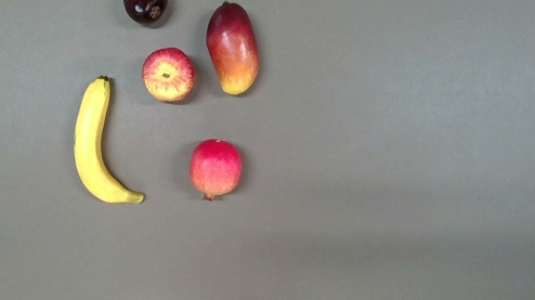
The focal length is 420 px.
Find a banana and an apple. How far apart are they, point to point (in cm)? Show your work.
Banana: pixel (101, 183), depth ≈ 61.3 cm
Apple: pixel (168, 67), depth ≈ 55.9 cm
Gap in the image plane ≈ 18.6 cm
Depth gap = 61.3 − 55.9 = 5.4 cm
Total distance = √(gap in the image plane² + depth gap²) = √(18.6² + 5.4²) = 19.4 cm
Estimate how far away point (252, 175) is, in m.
0.639
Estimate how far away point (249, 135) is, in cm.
63.0
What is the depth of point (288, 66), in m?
0.614
